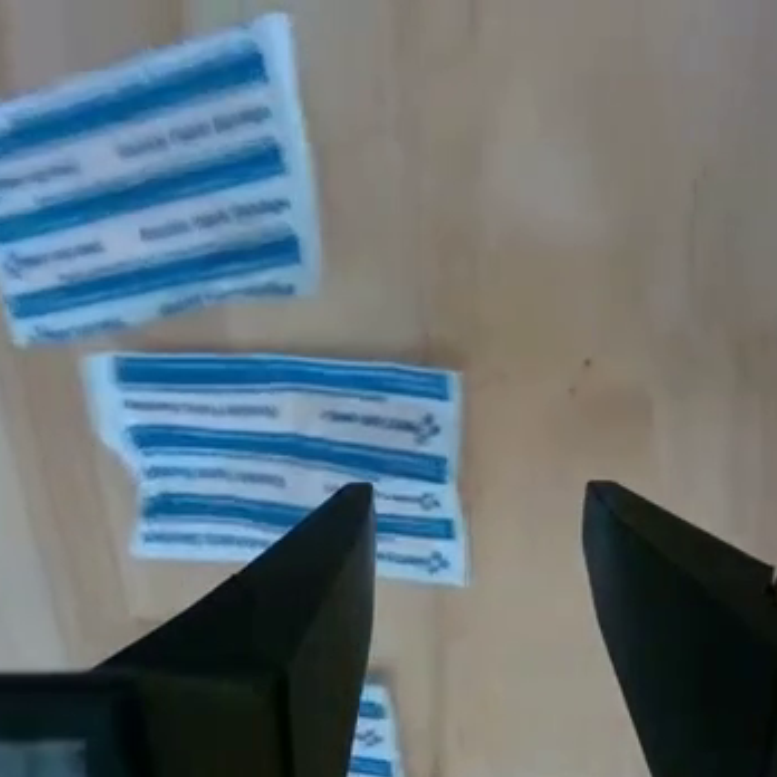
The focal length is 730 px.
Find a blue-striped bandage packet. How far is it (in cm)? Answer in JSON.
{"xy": [135, 170], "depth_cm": 15.6}
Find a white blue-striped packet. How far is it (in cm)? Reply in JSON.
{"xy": [378, 771], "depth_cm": 19.3}
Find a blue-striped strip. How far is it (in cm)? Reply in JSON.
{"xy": [231, 70], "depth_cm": 14.4}
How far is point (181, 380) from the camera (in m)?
0.17
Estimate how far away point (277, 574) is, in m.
0.08
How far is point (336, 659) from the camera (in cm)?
7.8
